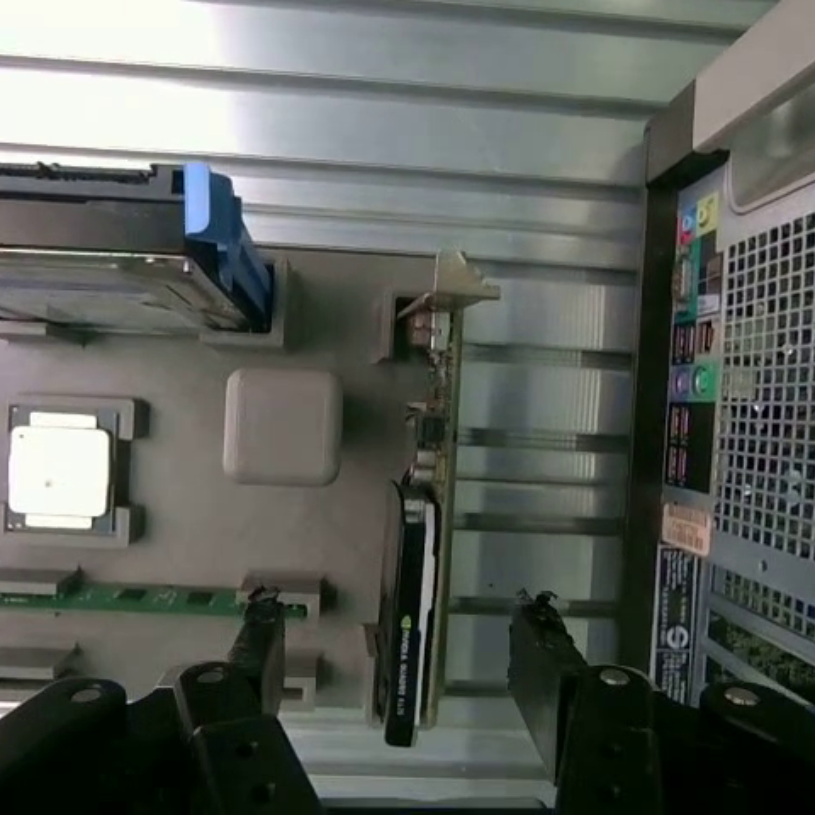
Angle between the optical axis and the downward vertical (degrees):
6
